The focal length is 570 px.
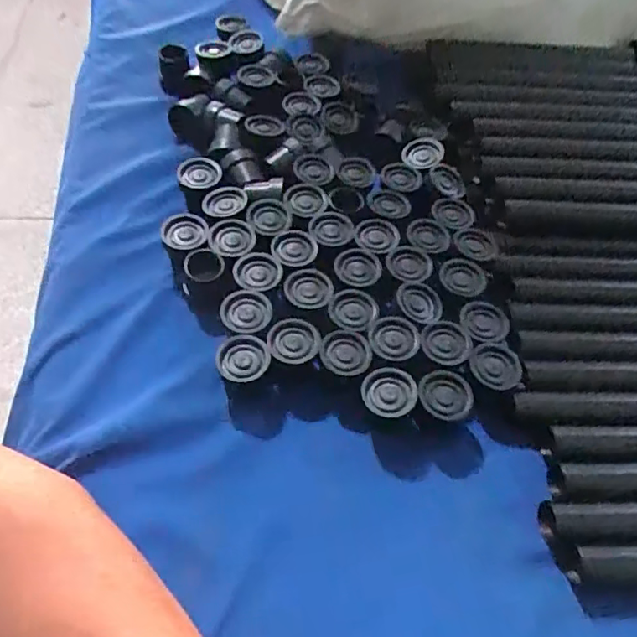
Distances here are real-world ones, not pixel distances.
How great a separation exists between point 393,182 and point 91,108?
0.303m

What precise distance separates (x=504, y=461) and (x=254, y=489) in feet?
0.542

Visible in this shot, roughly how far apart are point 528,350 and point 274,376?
7.29 inches

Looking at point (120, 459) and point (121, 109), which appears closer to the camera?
point (120, 459)

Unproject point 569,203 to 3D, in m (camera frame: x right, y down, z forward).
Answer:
(0.216, -0.099, 0.488)

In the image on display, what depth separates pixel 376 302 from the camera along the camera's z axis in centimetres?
41.2

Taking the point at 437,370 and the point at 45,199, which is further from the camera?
the point at 45,199

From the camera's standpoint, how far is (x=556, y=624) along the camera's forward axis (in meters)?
0.328

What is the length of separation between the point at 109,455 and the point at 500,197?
1.239 feet

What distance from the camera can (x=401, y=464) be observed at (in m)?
0.372

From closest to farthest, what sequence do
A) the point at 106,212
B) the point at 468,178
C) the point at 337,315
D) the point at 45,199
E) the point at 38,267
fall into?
the point at 337,315
the point at 106,212
the point at 468,178
the point at 38,267
the point at 45,199

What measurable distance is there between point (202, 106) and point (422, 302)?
26.8 cm

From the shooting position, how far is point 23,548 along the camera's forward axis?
10.04 inches

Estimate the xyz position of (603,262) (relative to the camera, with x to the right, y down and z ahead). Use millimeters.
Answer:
(237, -46, 472)

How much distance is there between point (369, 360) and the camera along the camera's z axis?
0.377m

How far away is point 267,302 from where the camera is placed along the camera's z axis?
15.86 inches

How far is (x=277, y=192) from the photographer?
1.500 feet

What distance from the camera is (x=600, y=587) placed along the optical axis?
1.098ft

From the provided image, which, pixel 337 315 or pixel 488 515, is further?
pixel 337 315

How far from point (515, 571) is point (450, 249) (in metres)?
0.232

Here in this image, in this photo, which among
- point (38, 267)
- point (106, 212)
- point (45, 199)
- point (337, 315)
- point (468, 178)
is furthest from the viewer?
point (45, 199)

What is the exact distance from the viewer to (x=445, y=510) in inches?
14.12

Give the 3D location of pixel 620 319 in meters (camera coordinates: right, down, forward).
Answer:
(0.236, 0.001, 0.443)
